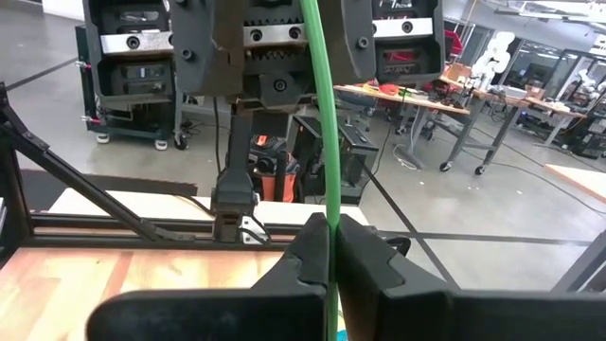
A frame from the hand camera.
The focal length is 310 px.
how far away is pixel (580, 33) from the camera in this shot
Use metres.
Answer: Looks like 4.609 m.
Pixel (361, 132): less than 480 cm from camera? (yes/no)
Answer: Yes
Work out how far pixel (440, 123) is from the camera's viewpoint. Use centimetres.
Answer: The depth is 397.4 cm.
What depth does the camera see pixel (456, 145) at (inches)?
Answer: The depth is 140.6 in.
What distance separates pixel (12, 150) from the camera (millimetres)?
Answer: I'd say 461 mm.
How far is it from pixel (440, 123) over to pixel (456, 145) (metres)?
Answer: Looks like 0.514 m.
